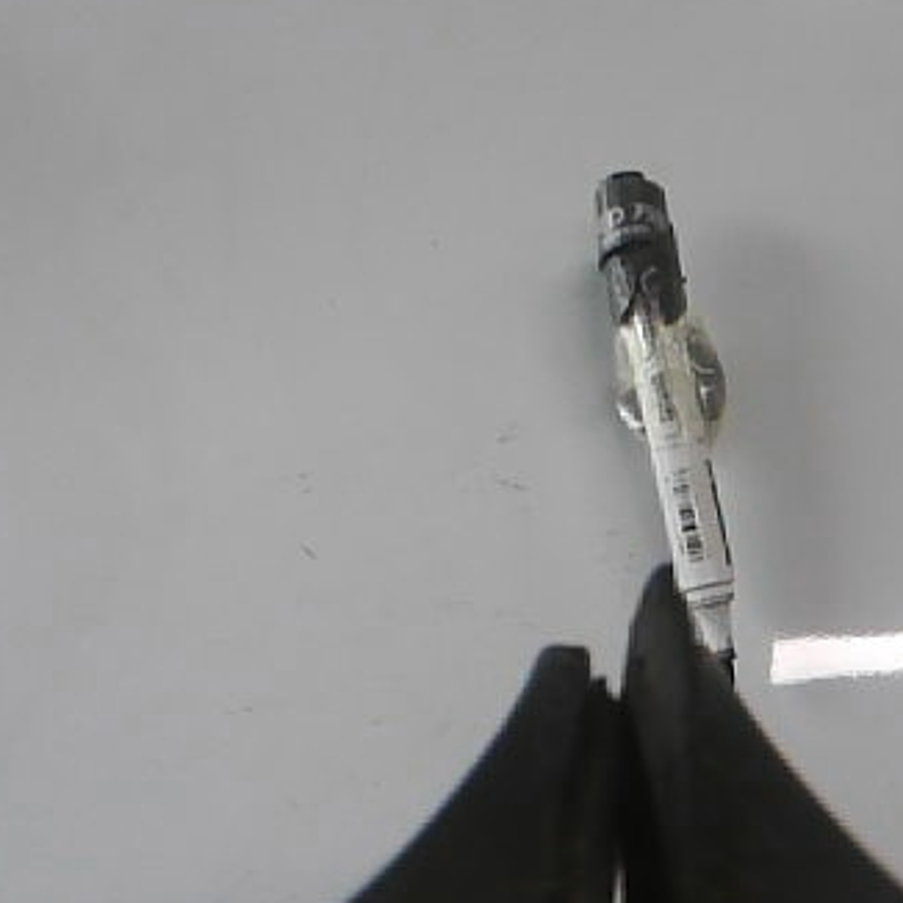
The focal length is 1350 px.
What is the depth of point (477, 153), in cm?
39.2
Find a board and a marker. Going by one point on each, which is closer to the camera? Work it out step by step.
Board: pixel (162, 245), depth ≈ 38.6 cm
Marker: pixel (685, 452), depth ≈ 34.7 cm
Compare the depths: 34.7 < 38.6
Closer to the camera: marker
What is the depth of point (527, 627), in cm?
36.1
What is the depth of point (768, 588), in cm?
36.2
